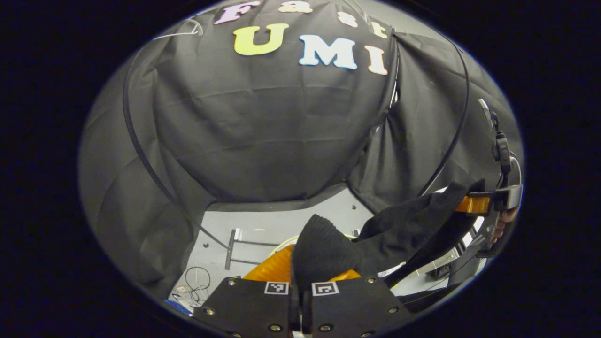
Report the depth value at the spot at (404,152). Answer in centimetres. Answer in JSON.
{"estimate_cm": 100.5}
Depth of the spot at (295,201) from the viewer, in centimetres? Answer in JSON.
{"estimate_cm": 119.2}
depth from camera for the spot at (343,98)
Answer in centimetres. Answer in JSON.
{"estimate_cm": 84.0}
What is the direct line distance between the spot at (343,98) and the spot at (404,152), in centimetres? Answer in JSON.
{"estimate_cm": 70.0}
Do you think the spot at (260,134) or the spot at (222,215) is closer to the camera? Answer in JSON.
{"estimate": "spot at (260,134)"}
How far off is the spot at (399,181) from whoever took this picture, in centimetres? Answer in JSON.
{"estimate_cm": 104.3}
